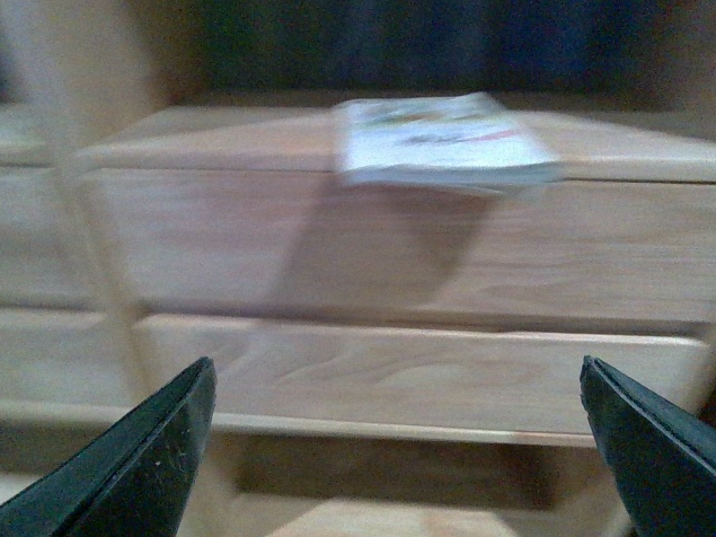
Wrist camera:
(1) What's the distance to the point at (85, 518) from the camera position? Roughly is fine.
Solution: Depth: 6 cm.
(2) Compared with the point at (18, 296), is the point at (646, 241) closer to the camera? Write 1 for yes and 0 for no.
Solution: 1
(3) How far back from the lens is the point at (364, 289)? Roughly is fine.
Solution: The depth is 43 cm.
